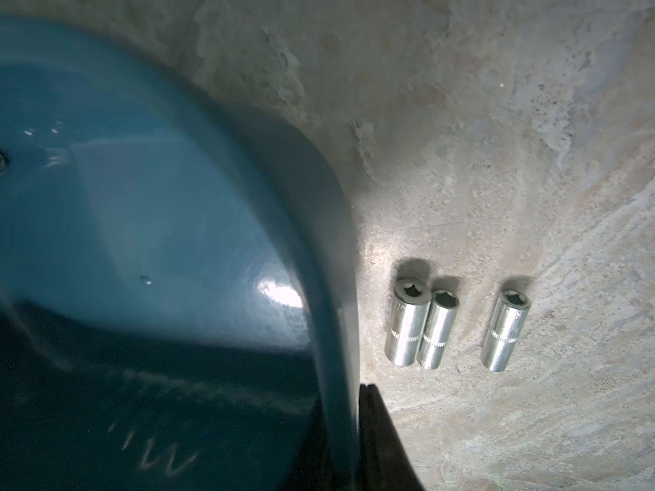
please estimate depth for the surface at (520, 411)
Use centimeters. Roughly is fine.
The camera is 21 cm from the surface at (520, 411).

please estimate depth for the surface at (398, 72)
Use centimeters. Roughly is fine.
The camera is 10 cm from the surface at (398, 72).

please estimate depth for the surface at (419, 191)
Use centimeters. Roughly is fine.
The camera is 13 cm from the surface at (419, 191).

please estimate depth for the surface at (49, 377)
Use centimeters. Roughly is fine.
The camera is 17 cm from the surface at (49, 377).

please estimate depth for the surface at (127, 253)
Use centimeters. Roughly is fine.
The camera is 15 cm from the surface at (127, 253).

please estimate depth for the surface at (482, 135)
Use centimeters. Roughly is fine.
The camera is 11 cm from the surface at (482, 135).

